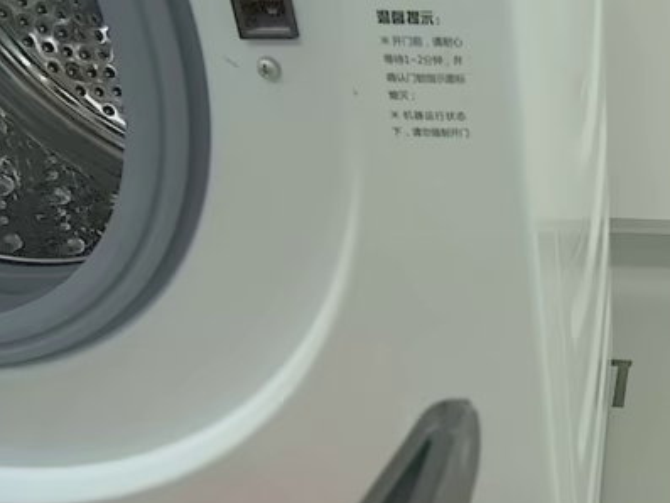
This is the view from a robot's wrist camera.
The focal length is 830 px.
How far away from the viewer does the point at (571, 363) sit? Answer: Seen from the camera, the point at (571, 363) lies at a depth of 39.5 cm.
What's the depth of the point at (240, 105) in this frame? Answer: The photo places the point at (240, 105) at a depth of 33.6 cm.
The point at (81, 409) is how far from the camera? Answer: The distance between the lens and the point at (81, 409) is 44.6 cm.
